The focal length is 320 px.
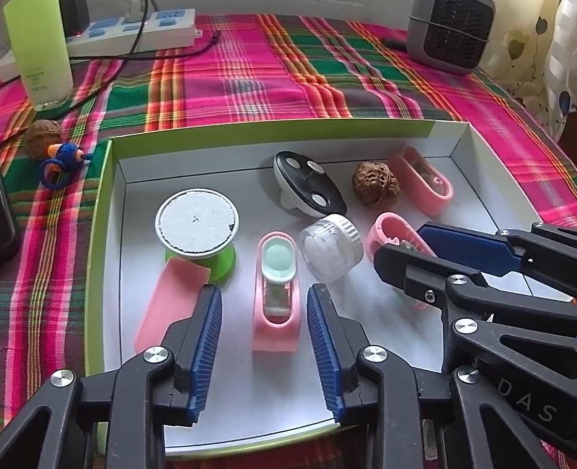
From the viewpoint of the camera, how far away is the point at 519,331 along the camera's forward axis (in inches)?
2.89

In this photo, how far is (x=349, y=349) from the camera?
0.085m

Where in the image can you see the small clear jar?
(331, 247)

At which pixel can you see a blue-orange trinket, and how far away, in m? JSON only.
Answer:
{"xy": [63, 161], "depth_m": 0.153}

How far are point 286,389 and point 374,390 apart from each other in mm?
58

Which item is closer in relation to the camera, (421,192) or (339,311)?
(339,311)

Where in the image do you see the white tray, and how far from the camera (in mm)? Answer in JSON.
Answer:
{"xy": [367, 130], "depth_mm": 183}

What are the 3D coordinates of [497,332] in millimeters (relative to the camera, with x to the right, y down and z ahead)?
(61, 29, 75)

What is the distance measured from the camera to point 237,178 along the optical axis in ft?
0.587

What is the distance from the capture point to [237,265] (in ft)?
0.492

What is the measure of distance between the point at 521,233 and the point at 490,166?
0.084 metres

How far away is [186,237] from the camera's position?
0.385 feet

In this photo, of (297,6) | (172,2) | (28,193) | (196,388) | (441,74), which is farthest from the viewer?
(297,6)

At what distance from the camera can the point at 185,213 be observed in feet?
0.404

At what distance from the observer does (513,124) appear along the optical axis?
0.303 meters

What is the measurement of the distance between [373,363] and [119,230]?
0.430ft

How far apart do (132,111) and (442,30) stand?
359 millimetres

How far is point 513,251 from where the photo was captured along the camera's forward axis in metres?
0.118

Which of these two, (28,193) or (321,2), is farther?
(321,2)

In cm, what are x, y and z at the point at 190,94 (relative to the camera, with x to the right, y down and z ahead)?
(-7.6, -11.0, 22.5)

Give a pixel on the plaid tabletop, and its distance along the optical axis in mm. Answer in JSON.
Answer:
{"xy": [238, 89], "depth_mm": 234}
